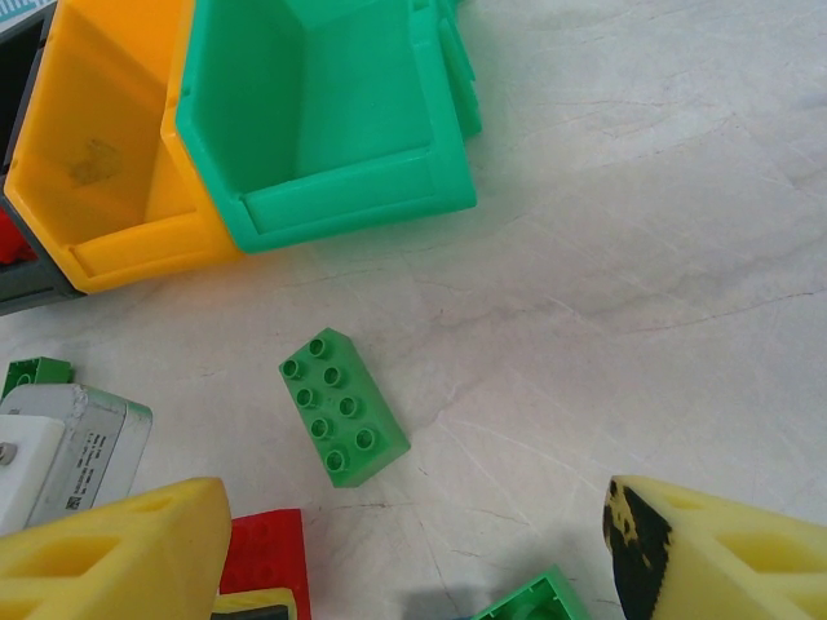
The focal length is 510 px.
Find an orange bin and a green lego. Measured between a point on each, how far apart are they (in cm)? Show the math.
Orange bin: at (96, 184), depth ≈ 30.7 cm
Green lego: at (357, 435), depth ≈ 20.7 cm
Offset in the image plane ≈ 21.3 cm
Depth offset = 30.7 − 20.7 = 10.0 cm
Total distance = √(offset in the image plane² + depth offset²) = √(21.3² + 10.0²) = 23.5 cm
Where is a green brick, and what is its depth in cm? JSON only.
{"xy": [547, 599], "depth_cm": 16.6}
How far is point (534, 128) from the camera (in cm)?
24.1
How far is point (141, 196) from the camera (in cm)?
33.6
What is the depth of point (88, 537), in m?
0.070
